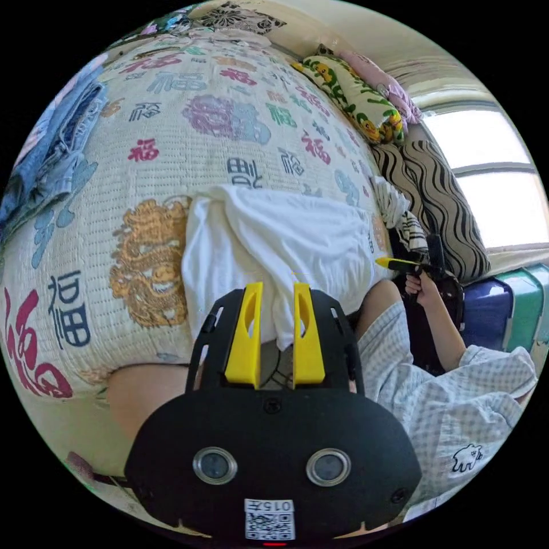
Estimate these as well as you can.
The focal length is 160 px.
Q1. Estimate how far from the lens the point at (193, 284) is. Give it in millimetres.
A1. 209 millimeters.

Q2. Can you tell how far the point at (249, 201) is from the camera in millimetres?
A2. 266 millimeters.

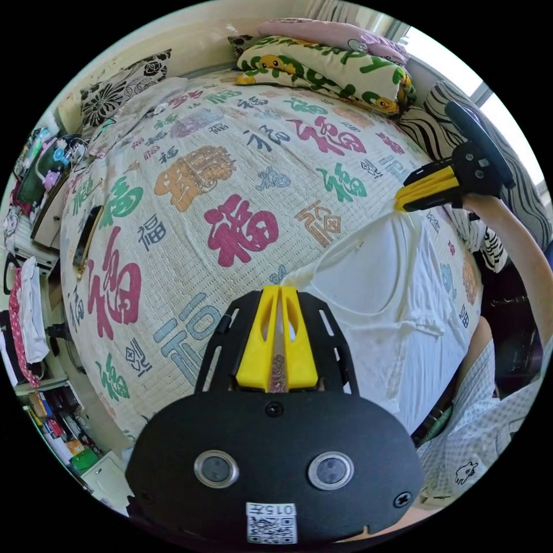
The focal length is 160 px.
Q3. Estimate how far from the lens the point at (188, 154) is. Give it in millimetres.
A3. 353 millimeters.

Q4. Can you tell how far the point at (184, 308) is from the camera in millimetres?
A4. 291 millimeters.

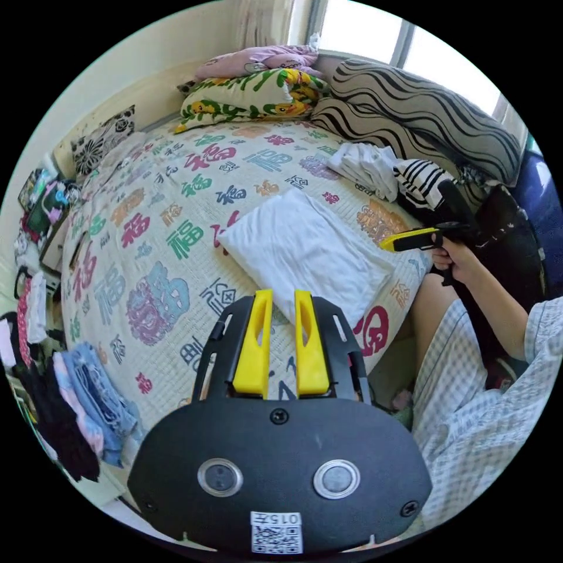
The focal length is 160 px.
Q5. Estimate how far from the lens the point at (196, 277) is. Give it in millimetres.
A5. 408 millimeters.

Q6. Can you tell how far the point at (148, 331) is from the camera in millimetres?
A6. 353 millimeters.

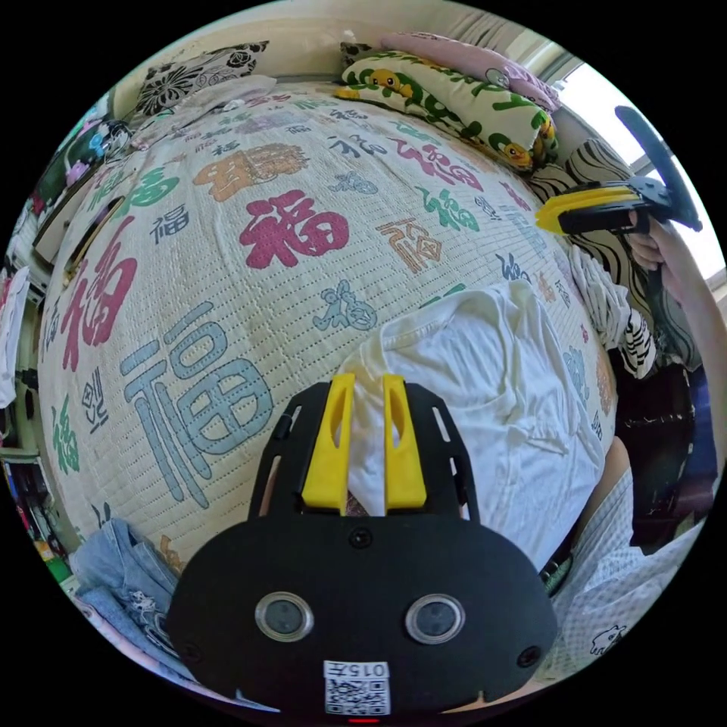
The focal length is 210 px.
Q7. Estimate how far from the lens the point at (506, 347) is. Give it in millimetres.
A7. 293 millimeters.

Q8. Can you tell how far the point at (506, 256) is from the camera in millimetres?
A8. 347 millimeters.

